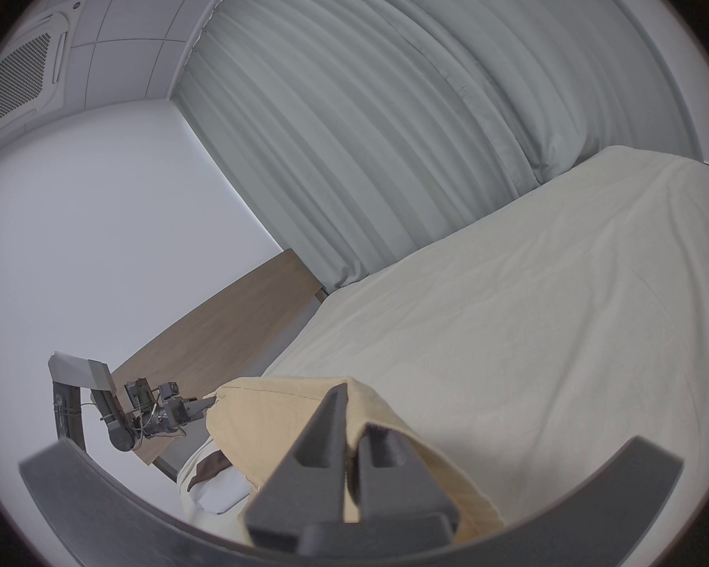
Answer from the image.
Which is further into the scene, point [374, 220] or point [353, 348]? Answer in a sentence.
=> Seen from the camera, of point [374, 220] and point [353, 348] the further one is point [374, 220].
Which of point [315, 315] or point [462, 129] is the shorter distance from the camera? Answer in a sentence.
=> Out of point [315, 315] and point [462, 129], closest to the camera is point [462, 129].
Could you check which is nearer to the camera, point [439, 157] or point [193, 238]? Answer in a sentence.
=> Looking at point [439, 157] and point [193, 238], what sits nearer the lens is point [439, 157].
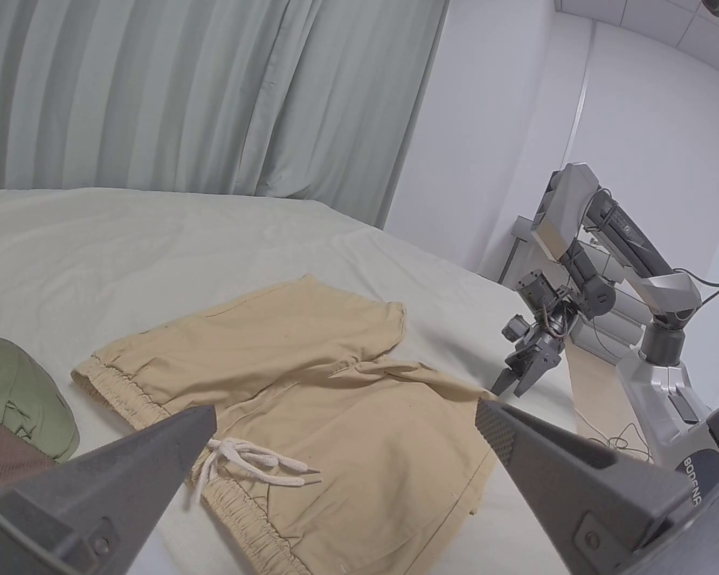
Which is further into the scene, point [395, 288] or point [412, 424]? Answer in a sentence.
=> Seen from the camera, of point [395, 288] and point [412, 424] the further one is point [395, 288].
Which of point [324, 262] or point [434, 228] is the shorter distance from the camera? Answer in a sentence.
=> Out of point [324, 262] and point [434, 228], closest to the camera is point [324, 262].
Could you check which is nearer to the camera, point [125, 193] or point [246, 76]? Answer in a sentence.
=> Looking at point [125, 193] and point [246, 76], what sits nearer the lens is point [125, 193].
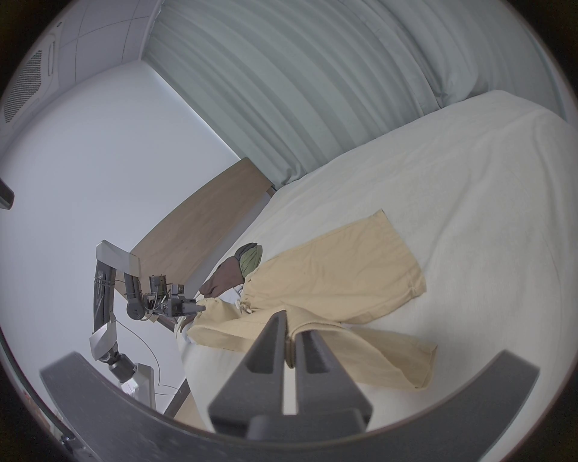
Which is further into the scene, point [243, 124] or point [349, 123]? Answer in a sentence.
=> Seen from the camera, of point [243, 124] and point [349, 123] the further one is point [243, 124].
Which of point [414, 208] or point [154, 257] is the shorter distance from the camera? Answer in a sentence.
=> Out of point [414, 208] and point [154, 257], closest to the camera is point [414, 208].
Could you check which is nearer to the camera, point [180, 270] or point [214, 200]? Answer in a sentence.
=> Looking at point [180, 270] and point [214, 200], what sits nearer the lens is point [180, 270].
